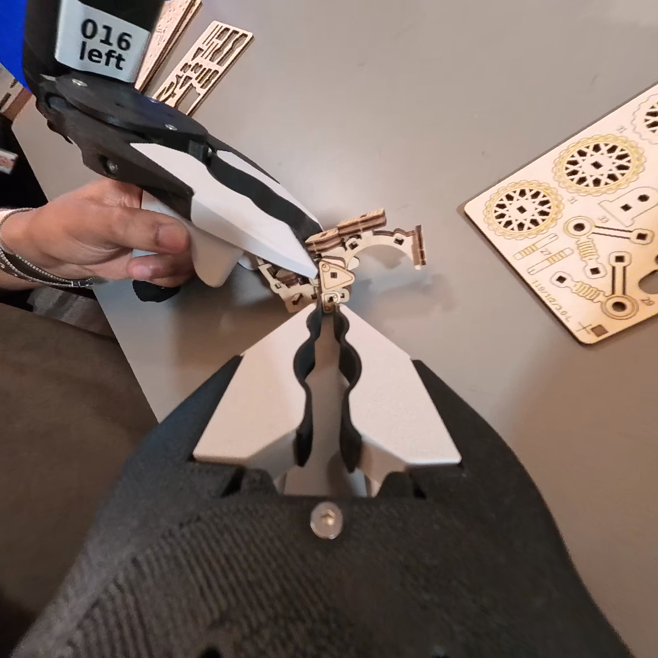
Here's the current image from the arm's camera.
What margin of depth does the spot at pixel x=264, y=104 have over the spot at pixel x=214, y=273? Report lengths in centimetres.
roughly 9 centimetres

Please compare the spot at pixel x=414, y=124 and the spot at pixel x=353, y=480 and say which is nearer to the camera.
the spot at pixel x=353, y=480

Estimate how far from the lens the spot at pixel x=325, y=395 is. Report lengths in centimetres.
roughly 16 centimetres

depth from camera for the spot at pixel x=138, y=368
Report lengths in centimetres.
roughly 22 centimetres

